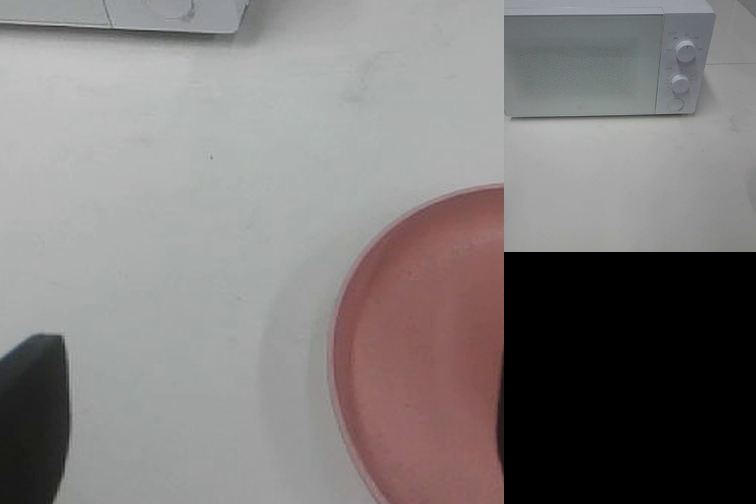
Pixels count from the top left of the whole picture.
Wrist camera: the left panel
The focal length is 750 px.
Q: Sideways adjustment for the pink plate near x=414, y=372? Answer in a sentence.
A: The left/right displacement of the pink plate near x=414, y=372 relative to the tool tip is 2.6 inches right.
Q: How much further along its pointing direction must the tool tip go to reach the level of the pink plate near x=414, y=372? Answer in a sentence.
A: For the fingertips to be even with the pink plate near x=414, y=372, the arm must advance 8.3 inches.
